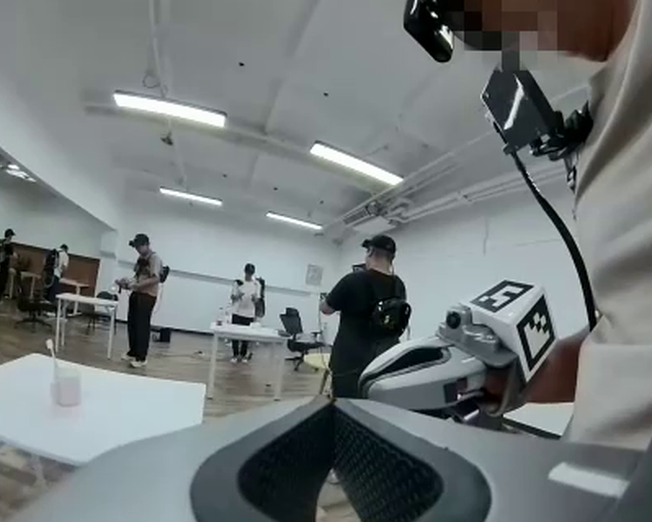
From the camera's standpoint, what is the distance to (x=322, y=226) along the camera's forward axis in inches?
212.61

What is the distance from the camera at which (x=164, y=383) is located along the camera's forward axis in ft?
2.779

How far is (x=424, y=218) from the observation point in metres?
4.178

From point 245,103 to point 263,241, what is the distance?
360.3 centimetres

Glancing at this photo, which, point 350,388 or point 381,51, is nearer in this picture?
point 350,388

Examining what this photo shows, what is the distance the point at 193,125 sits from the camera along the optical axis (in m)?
3.075

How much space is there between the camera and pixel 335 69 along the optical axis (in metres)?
2.377

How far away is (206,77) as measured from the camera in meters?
2.489

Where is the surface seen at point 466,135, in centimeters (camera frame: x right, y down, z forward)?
(190.8, -174.8, 292.9)

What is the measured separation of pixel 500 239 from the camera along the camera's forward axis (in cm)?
281.6

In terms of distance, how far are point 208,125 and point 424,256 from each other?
3.938 metres

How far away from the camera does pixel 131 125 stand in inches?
119.40

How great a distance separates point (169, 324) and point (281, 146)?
4.590 m

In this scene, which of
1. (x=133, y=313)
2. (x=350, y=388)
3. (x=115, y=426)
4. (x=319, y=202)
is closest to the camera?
(x=115, y=426)

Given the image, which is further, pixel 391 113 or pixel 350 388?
pixel 391 113

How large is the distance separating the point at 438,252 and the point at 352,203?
2.279 meters

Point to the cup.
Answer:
(66,390)

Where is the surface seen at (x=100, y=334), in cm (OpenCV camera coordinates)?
(-402.1, 124.5, 335.3)
